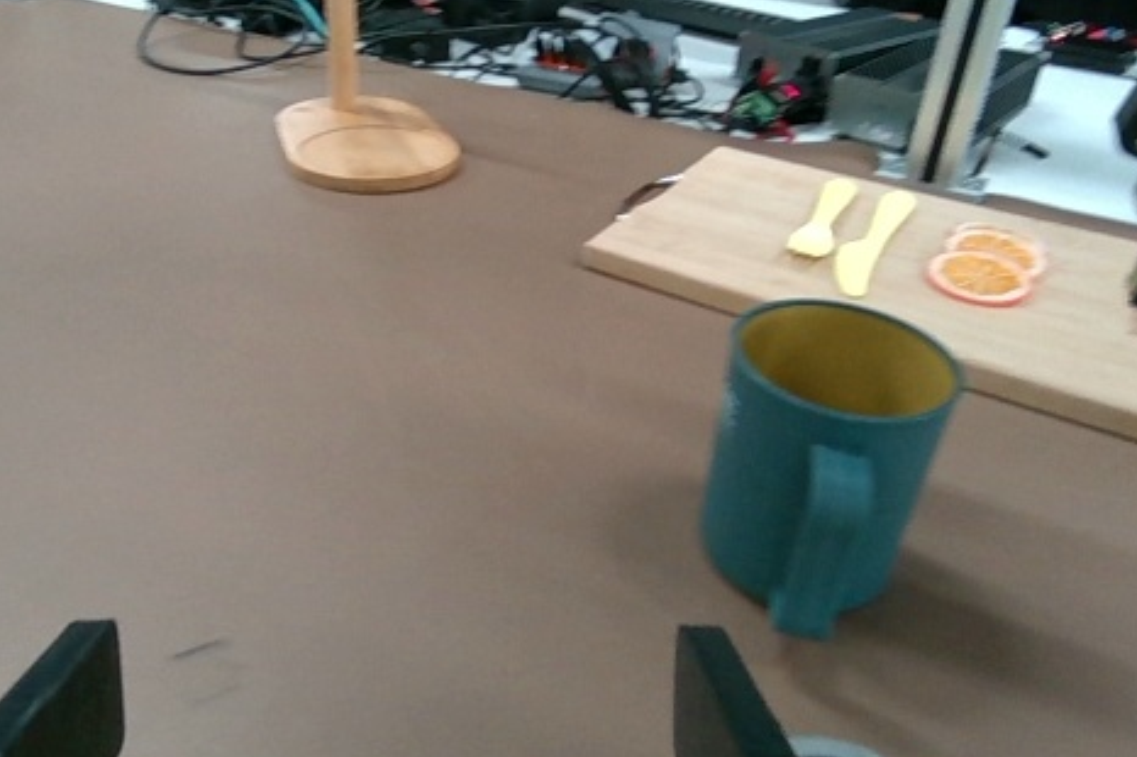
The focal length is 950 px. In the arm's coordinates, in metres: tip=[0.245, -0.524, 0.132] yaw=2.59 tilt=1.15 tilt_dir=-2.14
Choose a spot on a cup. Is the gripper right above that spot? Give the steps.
Cup: at (828, 460)
Where the gripper would land: below the picture
Offset right in the picture ≈ 0.137 m
Offset up in the picture ≈ 0.137 m
Picture right, in the arm's axes = (cos(yaw), sin(yaw)) = (cos(2.59), sin(2.59)) = (-0.852, 0.524)
Picture up, in the arm's axes = (-sin(yaw), cos(yaw)) = (-0.524, -0.852)
Move = offset right · picture right + offset up · picture up = 0.137 · (-0.852, 0.524) + 0.137 · (-0.524, -0.852) = (-0.189, -0.045) m
Target = tip + move = (0.245, -0.524) + (-0.189, -0.045) = (0.056, -0.569) m
Distance to move = √((-0.189)² + (-0.045)²) = 0.194 m
Lined up (within 0.02 m)? 0.194 ≥ 0.02, so no
